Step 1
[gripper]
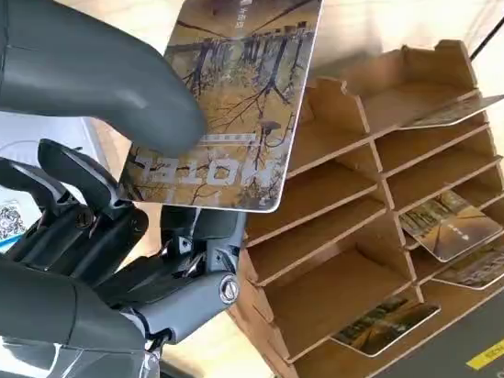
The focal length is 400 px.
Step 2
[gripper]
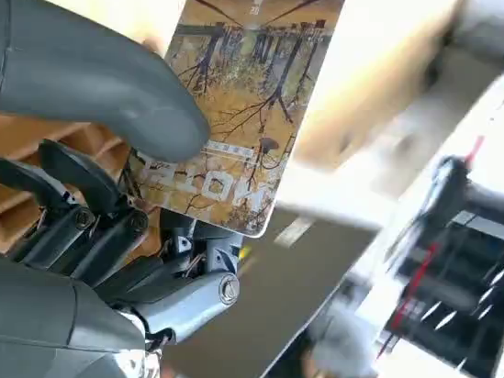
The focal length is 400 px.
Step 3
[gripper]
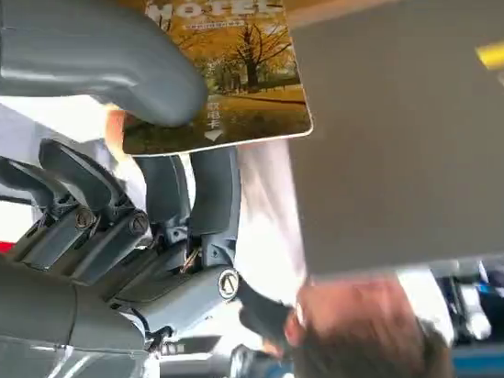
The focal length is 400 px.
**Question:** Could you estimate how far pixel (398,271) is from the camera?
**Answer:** 0.258 metres.

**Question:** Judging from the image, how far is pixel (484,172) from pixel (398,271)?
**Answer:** 0.083 metres.

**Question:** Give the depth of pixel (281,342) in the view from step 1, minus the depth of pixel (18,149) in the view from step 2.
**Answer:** -0.041 metres.

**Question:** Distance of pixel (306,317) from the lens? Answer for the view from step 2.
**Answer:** 0.450 metres.

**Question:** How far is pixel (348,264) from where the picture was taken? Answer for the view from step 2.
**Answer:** 0.517 metres.

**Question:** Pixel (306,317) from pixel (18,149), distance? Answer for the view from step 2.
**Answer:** 0.338 metres.

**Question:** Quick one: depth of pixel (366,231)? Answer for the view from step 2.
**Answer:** 0.575 metres.

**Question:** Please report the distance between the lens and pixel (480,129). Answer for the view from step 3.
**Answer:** 0.280 metres.

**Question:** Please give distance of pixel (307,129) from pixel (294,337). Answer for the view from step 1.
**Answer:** 0.151 metres.

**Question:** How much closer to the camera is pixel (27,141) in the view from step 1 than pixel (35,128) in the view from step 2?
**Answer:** 0.088 metres.

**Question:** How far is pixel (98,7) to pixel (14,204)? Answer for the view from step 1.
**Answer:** 0.137 metres.

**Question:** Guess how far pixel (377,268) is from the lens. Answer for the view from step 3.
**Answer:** 0.262 metres.

